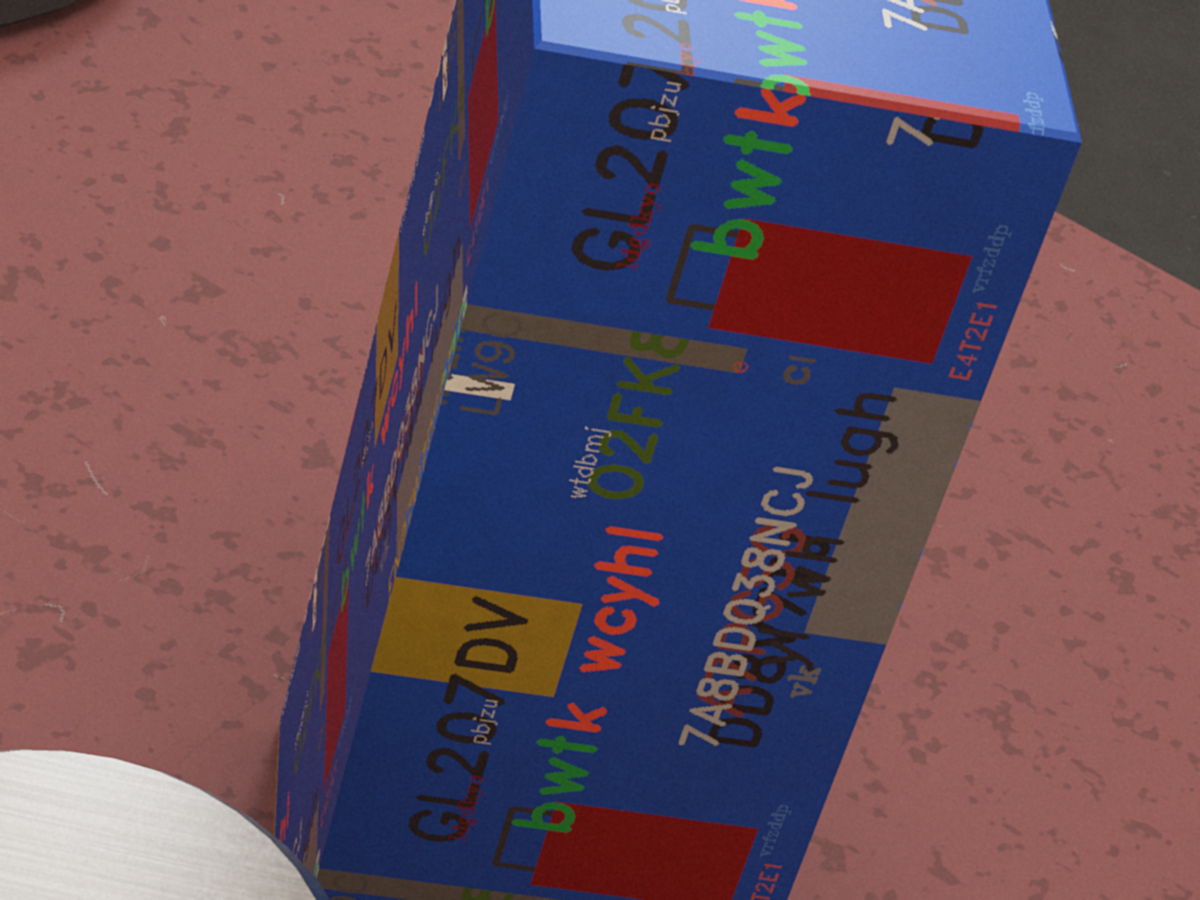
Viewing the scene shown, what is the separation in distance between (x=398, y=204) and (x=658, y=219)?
29.4 centimetres

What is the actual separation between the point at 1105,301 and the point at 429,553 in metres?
0.318

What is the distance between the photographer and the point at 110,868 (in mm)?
437

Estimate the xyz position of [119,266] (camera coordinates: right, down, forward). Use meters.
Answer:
(-0.094, -0.036, 0.703)

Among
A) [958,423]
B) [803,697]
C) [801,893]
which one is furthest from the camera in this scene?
[801,893]

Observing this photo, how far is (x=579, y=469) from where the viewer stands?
0.477 metres

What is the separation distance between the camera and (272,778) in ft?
1.995

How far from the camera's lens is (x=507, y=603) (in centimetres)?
49.3

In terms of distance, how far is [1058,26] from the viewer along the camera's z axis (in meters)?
2.617

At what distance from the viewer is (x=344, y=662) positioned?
53.3 cm

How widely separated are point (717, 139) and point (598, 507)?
0.062 metres

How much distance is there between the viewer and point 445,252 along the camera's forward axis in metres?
0.488

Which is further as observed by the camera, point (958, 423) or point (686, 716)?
point (686, 716)

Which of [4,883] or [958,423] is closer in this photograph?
[4,883]

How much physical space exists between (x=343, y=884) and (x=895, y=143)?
0.152 metres

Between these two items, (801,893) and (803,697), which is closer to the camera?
(803,697)

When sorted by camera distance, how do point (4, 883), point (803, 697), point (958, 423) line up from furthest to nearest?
point (803, 697) > point (958, 423) > point (4, 883)

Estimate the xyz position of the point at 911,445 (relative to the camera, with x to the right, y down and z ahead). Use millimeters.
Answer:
(41, -1, 476)

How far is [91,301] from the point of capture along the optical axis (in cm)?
69.3

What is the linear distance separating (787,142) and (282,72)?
1.106 feet

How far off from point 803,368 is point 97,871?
0.367 ft

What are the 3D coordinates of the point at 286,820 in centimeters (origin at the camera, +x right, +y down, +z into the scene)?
(-5.1, 6.0, 58.0)

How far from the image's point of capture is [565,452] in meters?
0.475
